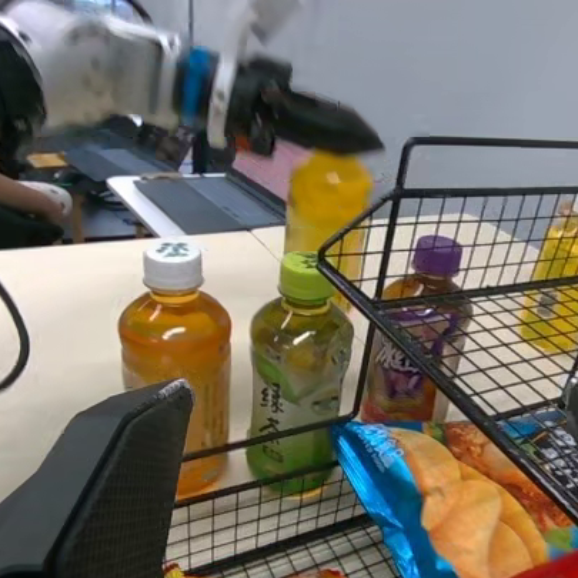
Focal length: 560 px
Once the image is turned upside down by a half-turn rotation, is the lime cap located at x=301, y=281 on the left or right of the purple-capped bottle located at x=403, y=393? Answer in JSON. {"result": "right"}
From the camera's angle, does the white cap located at x=171, y=260 head right if it's pushed at the purple-capped bottle located at x=403, y=393? Answer in JSON. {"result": "yes"}
Pulling the white cap located at x=171, y=260 toward the side edge of the photo it's farthest from: right or left? Answer in JSON. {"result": "right"}
